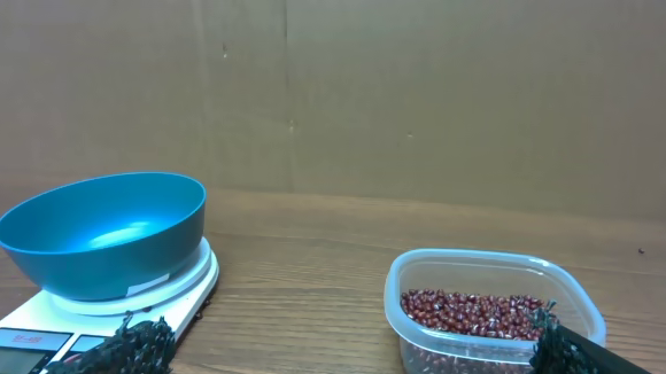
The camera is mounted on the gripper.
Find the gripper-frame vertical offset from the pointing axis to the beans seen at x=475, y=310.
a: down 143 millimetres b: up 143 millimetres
a
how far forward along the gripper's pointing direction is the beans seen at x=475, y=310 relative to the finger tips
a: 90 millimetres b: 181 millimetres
b
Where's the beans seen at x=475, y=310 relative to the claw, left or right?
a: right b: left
a
